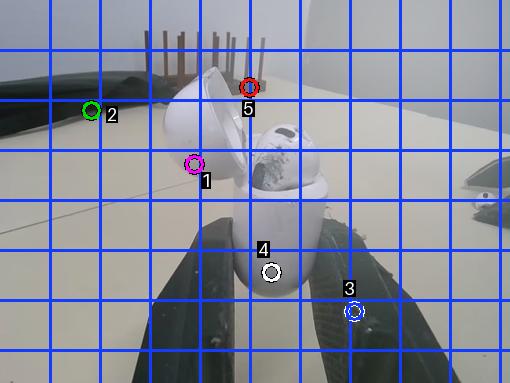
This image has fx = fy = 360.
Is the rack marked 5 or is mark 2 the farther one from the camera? the rack marked 5
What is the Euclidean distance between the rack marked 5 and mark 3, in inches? around 25.9 inches
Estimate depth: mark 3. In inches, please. around 2.4 inches
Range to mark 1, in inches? around 2.9 inches
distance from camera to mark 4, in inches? around 3.1 inches
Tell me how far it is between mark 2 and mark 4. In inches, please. around 19.9 inches
